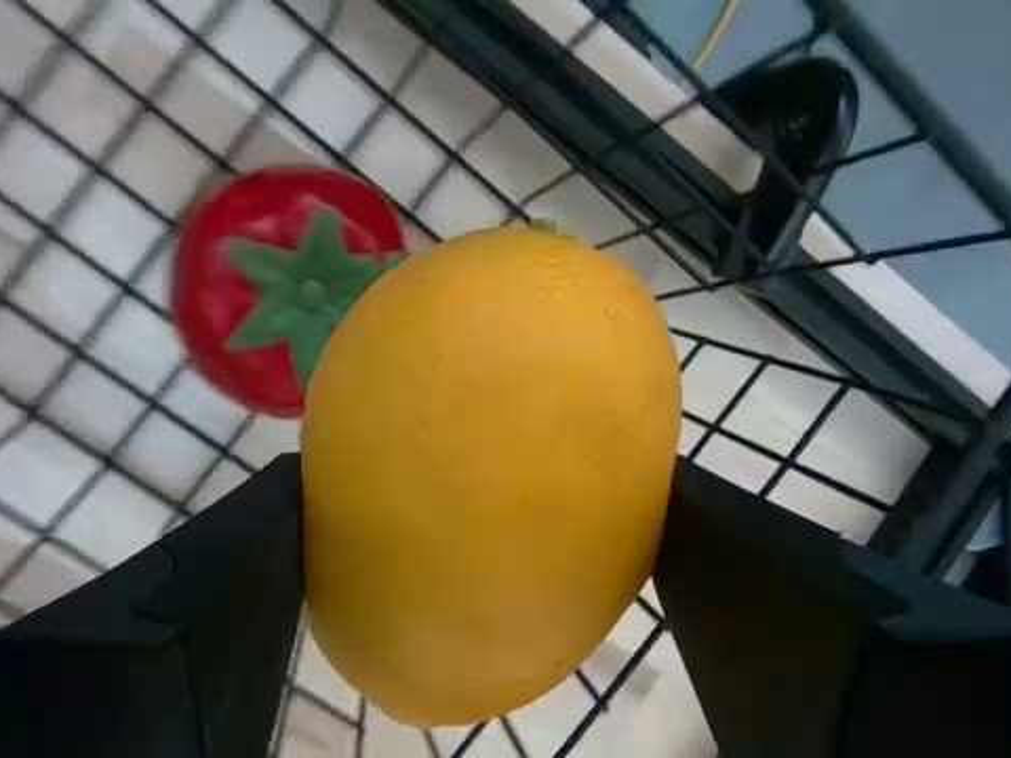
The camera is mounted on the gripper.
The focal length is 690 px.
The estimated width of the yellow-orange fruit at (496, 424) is 5.1 centimeters.
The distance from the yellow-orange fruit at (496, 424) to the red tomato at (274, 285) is 10.0 centimeters.
